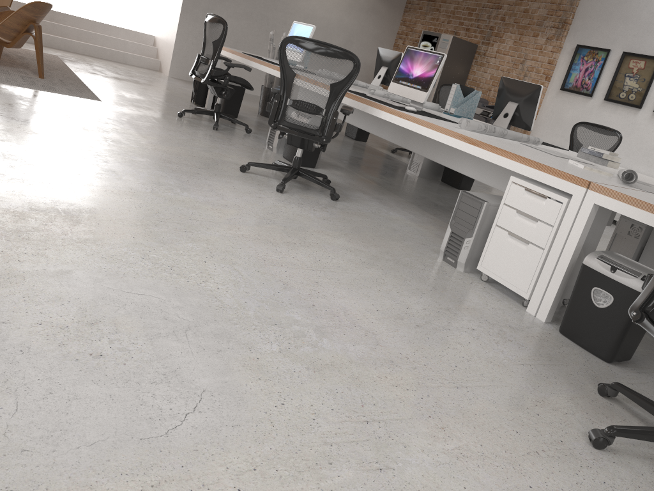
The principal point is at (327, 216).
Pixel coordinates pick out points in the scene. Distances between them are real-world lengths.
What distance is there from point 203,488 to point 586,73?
8.02m

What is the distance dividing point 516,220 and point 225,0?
7441mm

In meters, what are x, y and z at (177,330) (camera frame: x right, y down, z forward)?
(-0.51, 0.39, 1.94)

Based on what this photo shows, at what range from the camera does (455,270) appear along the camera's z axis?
3.45 m

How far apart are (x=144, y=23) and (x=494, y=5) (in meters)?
6.22

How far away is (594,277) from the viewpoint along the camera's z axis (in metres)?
2.75

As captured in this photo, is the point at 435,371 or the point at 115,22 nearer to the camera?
the point at 435,371

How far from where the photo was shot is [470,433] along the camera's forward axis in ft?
5.99

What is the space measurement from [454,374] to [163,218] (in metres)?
1.65

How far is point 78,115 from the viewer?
4672 mm

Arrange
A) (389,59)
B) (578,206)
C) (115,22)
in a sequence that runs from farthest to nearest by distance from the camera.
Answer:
(115,22), (389,59), (578,206)

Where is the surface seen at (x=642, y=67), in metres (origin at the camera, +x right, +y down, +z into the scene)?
(4.03, -1.90, 7.21)

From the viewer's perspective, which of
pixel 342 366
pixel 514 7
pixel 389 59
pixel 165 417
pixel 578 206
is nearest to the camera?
pixel 165 417

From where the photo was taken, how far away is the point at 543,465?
1.77 metres

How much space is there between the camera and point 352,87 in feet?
18.3

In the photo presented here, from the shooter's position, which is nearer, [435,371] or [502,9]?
[435,371]

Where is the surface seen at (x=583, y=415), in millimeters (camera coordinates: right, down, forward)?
(972, 754, 2143)

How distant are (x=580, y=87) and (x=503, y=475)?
7377mm

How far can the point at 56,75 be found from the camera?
628cm

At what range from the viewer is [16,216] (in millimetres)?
2466

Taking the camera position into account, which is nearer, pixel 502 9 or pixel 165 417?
pixel 165 417

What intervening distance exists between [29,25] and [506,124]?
4766 mm

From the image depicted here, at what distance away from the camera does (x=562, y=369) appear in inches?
98.0
